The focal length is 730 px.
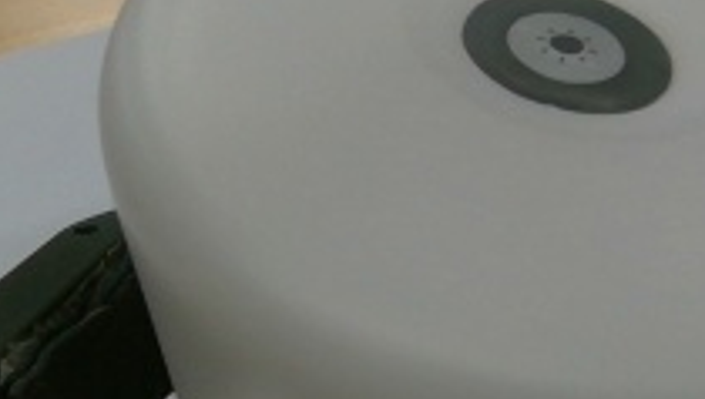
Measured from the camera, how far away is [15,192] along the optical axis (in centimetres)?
21.6

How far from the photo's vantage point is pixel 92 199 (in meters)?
0.215

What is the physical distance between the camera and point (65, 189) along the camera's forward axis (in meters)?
0.217

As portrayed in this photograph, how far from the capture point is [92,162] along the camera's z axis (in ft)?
0.736

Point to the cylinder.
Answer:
[555,239]

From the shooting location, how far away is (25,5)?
307mm

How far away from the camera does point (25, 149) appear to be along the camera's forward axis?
22.7cm

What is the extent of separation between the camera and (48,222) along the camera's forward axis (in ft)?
0.683
